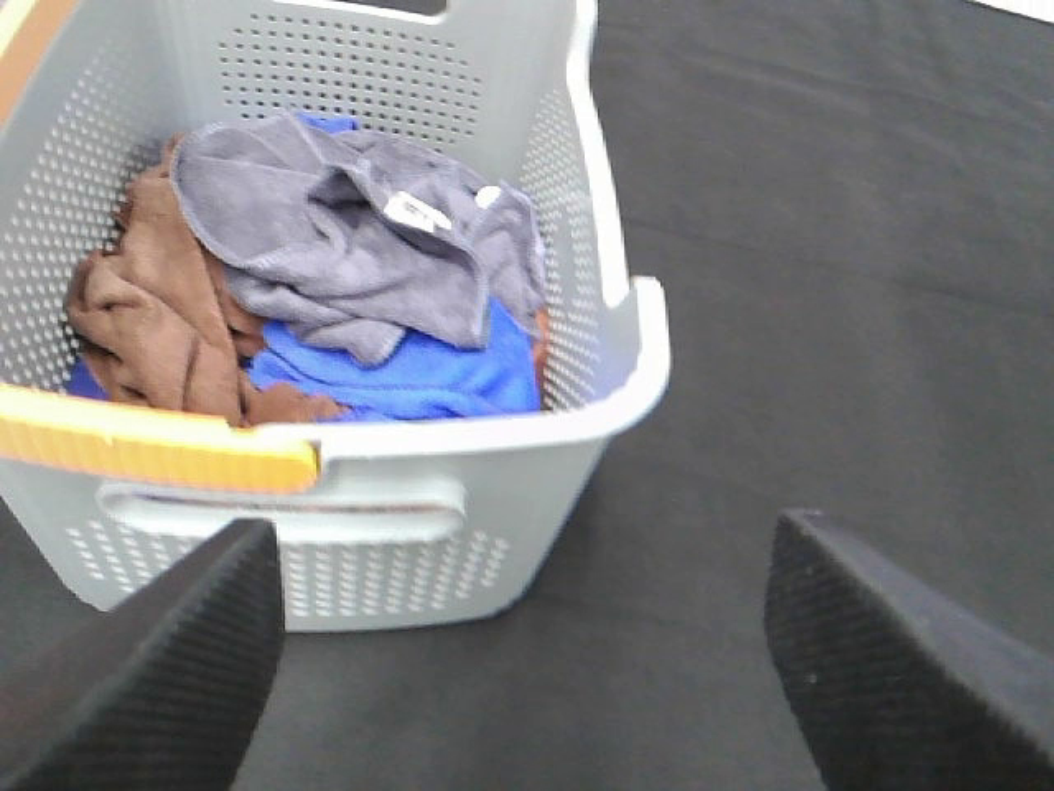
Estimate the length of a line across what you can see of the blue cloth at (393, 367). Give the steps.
Actual size ≈ 14.6 cm
Edges: (253, 381), (530, 354)
Size in pixels = √((530 - 253)² + (381 - 354)²) = 278 px
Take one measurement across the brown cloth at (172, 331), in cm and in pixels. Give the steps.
Actual size ≈ 7.5 cm
Edges: (100, 379), (229, 295)
Size in pixels = √((229 - 100)² + (379 - 295)²) = 154 px
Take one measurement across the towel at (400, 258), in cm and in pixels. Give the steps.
Actual size ≈ 21.7 cm
Edges: (171, 170), (536, 311)
Size in pixels = √((536 - 171)² + (311 - 170)²) = 391 px
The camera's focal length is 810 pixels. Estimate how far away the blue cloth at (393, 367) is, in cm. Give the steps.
Distance from the camera = focal length × actual size / size in pixels = 810 × 14.6 / 278 = 42.5 cm
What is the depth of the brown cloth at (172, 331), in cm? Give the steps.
Distance from the camera = focal length × actual size / size in pixels = 810 × 7.5 / 154 = 39.4 cm
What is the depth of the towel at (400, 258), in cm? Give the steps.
Distance from the camera = focal length × actual size / size in pixels = 810 × 21.7 / 391 = 45.0 cm
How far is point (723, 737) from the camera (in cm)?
40.1
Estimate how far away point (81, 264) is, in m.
0.418
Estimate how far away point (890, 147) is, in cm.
78.0
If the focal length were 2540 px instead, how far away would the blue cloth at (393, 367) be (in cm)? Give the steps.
Distance from the camera = focal length × actual size / size in pixels = 2540 × 14.6 / 278 = 133.4 cm
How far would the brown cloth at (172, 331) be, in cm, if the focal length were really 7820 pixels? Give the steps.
Distance from the camera = focal length × actual size / size in pixels = 7820 × 7.5 / 154 = 380.8 cm
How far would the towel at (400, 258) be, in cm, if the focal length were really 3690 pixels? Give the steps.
Distance from the camera = focal length × actual size / size in pixels = 3690 × 21.7 / 391 = 204.8 cm
